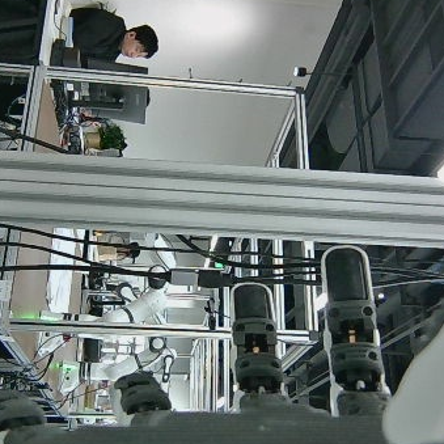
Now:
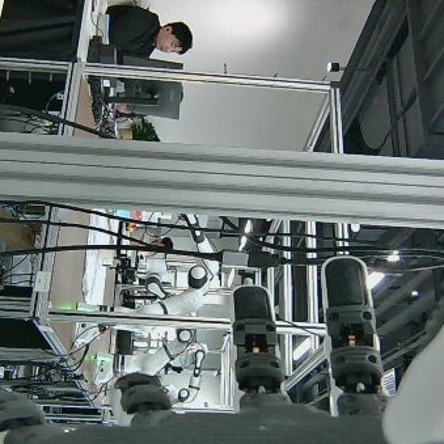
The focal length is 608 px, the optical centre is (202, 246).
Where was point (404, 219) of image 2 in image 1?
[361, 233]
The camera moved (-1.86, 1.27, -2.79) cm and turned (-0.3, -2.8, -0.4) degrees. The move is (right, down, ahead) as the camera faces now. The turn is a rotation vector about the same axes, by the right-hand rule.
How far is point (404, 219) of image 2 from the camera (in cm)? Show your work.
In image 1: (361, 233)
Lens distortion: small
Corrected for the turn = (361, 233) rotated by (0.3, 2.8, 0.4) degrees = (393, 231)
Parallax in y = 231 - 219 = 12 px
Pixels from centre = 231 - 246 = -15 px
Depth = (focal length · move down - pixels from centre · move ahead) / parallax = (608 · 1.27 - (-15) · (-2.79)) / 12 = (772.16 - 41.85) / 12 = 730.31 / 12 = 60.9 cm
